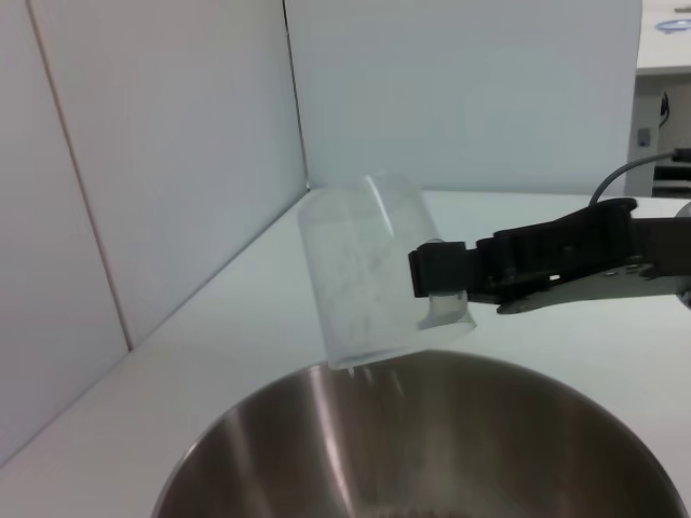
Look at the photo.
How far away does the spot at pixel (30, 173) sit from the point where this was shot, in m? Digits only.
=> 0.455
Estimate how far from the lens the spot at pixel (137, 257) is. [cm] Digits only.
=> 56.8
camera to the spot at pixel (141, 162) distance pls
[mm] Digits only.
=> 561
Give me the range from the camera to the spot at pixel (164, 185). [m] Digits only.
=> 0.591
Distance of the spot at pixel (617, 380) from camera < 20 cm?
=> Nope
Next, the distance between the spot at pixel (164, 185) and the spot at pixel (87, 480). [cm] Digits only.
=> 26.3
